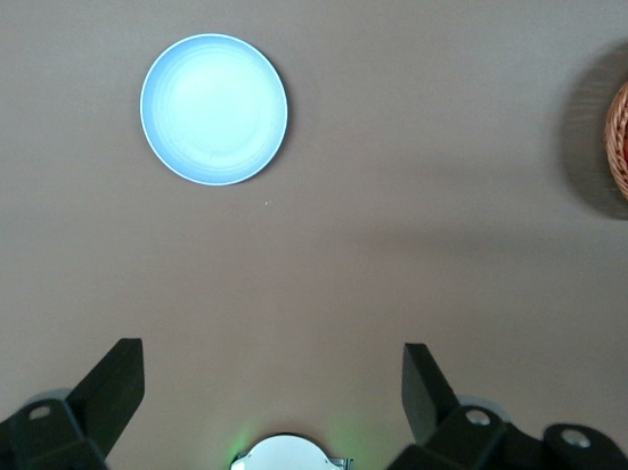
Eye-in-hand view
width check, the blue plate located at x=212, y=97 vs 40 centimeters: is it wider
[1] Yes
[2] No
2

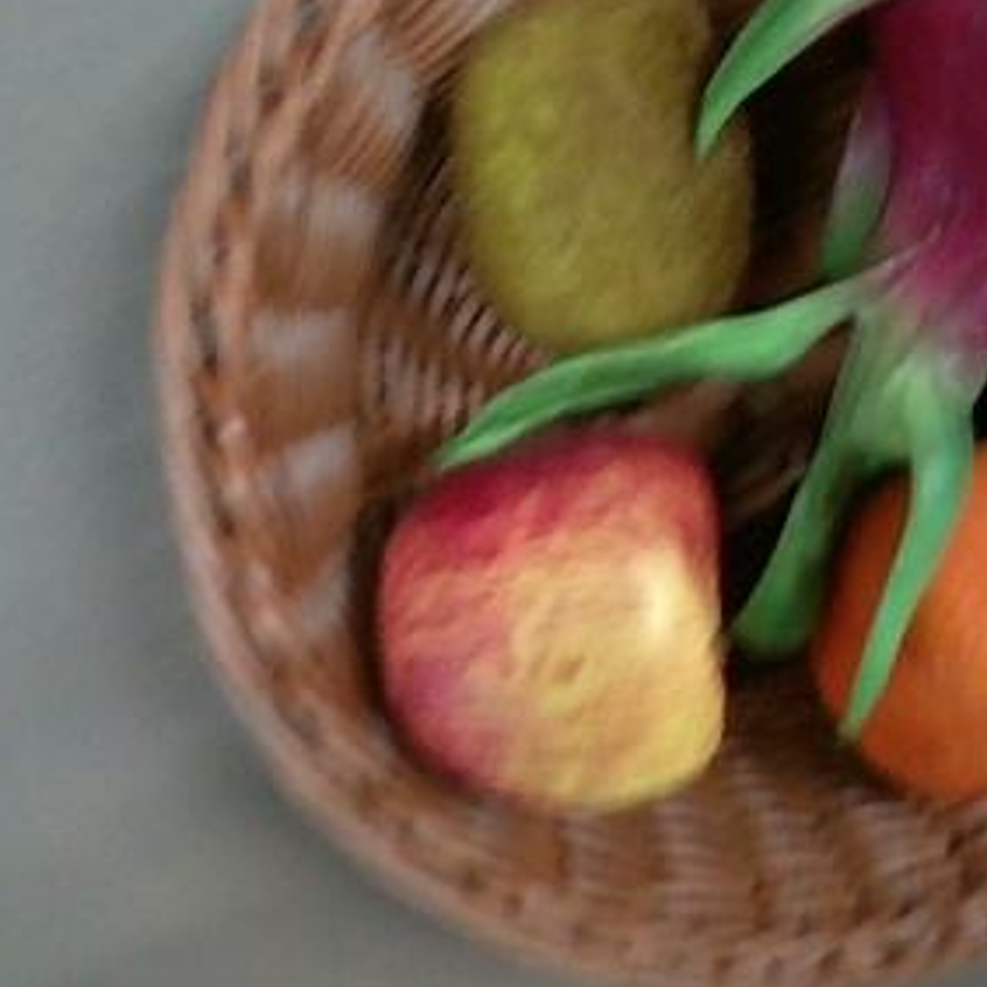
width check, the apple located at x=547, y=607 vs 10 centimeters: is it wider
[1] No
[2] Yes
1

